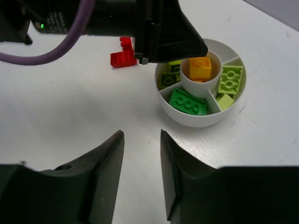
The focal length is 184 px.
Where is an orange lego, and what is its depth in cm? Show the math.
Position in the image: (201, 65)
Edge pixels: (189, 69), (211, 69)
Apparent size = 211 - 189 = 22 px
Real size ~ 3.3 cm
Depth = focal length * real size / apparent size = 184 * 3.3 / 22 = 27.6 cm
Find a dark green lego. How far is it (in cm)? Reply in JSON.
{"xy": [188, 102], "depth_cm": 31.3}
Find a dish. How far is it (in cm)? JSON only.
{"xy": [196, 122], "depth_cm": 30.6}
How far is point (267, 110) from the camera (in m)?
0.36
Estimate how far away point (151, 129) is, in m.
0.38
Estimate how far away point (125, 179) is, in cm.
35.4
